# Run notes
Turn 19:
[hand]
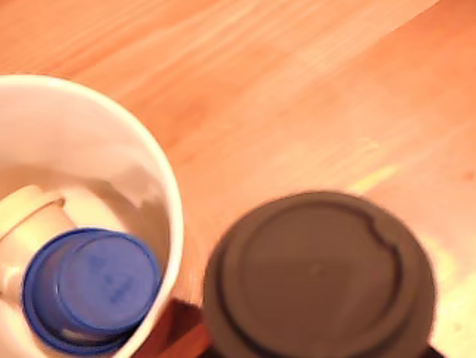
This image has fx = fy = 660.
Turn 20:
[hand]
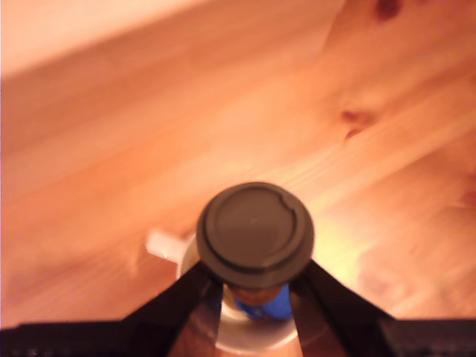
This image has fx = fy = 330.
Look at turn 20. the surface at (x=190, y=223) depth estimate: 28 centimetres
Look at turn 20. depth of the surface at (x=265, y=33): 26 centimetres
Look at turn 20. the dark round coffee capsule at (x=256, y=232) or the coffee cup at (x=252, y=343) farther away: The coffee cup
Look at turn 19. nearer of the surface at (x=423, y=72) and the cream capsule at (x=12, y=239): The cream capsule at (x=12, y=239)
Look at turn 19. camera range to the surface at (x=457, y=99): 25 centimetres
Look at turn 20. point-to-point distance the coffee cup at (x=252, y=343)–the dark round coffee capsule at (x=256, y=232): 13 centimetres
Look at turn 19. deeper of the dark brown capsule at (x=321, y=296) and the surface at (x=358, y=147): The surface at (x=358, y=147)
